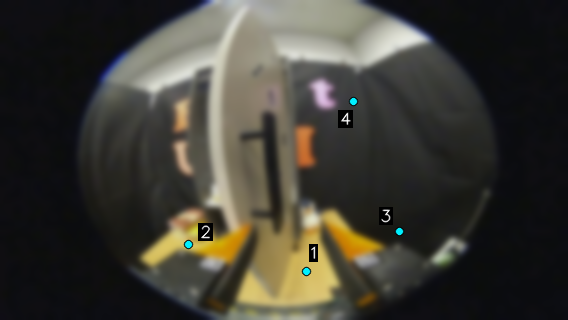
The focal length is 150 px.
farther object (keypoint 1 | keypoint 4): Keypoint 4
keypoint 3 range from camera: 0.67 m
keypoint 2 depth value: 0.53 m
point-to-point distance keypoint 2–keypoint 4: 1.53 m
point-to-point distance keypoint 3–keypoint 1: 0.74 m
